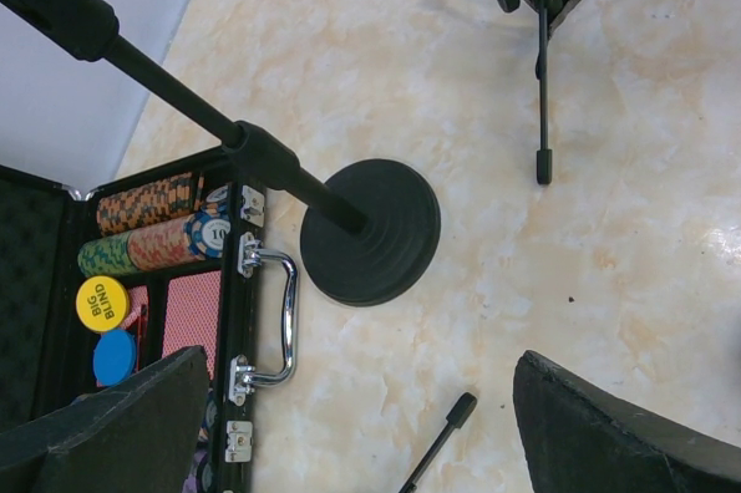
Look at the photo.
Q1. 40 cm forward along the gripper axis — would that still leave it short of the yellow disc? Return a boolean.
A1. false

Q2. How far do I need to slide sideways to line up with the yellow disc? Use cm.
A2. 22.7 cm to the left

